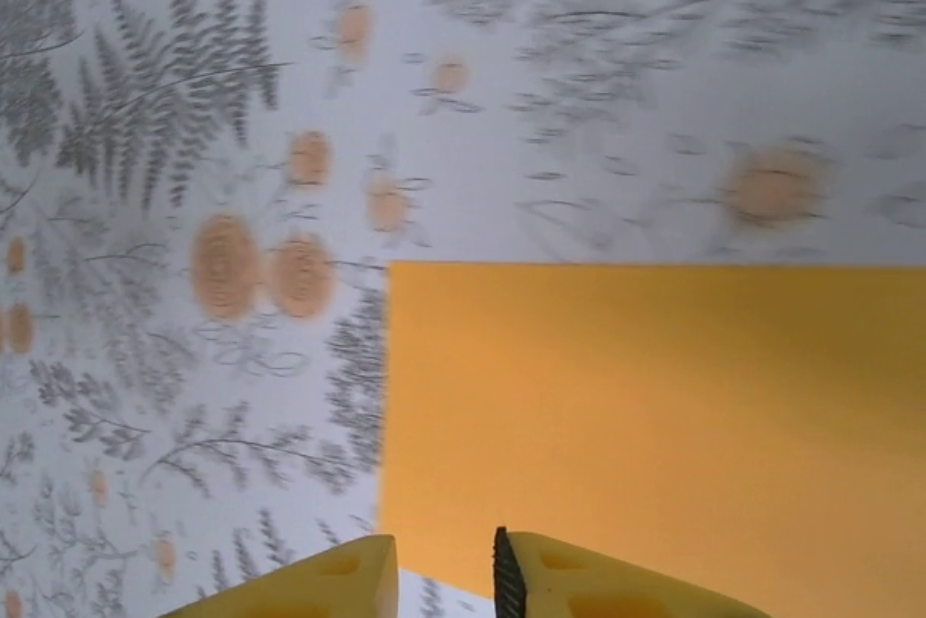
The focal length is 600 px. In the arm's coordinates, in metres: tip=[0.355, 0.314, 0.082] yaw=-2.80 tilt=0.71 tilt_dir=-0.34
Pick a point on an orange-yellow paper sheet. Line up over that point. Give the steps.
Orange-yellow paper sheet: pixel (714, 428)
Going straight down, the gripper lands at: (598, 467)
Offset right in the picture ≈ 0.028 m
Offset up in the picture ≈ 0.012 m
Picture right, in the arm's axes = (cos(yaw), sin(yaw)) = (cos(-2.80), sin(-2.80)) = (-0.942, -0.335)
Picture up, in the arm's axes = (-sin(yaw), cos(yaw)) = (0.335, -0.942)
Move = offset right · picture right + offset up · picture up = 0.028 · (-0.942, -0.335) + 0.012 · (0.335, -0.942) = (-0.022, -0.021) m
New position = tip + move = (0.355, 0.314) + (-0.022, -0.021) = (0.333, 0.293) m
Distance to move = √((-0.022)² + (-0.021)²) = 0.030 m
Lined up before moving (within 0.02 m)? 0.030 ≥ 0.02, so no
